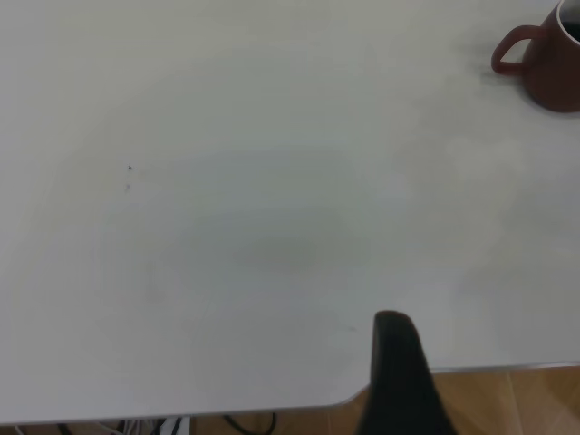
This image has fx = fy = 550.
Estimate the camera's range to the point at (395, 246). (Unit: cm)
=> 50.1 cm
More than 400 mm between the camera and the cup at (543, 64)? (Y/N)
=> Y
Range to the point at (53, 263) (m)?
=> 0.500 m
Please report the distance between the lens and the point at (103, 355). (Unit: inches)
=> 18.3 in
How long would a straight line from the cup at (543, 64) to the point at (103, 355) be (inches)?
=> 18.7 in
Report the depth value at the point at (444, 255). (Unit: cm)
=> 49.7 cm
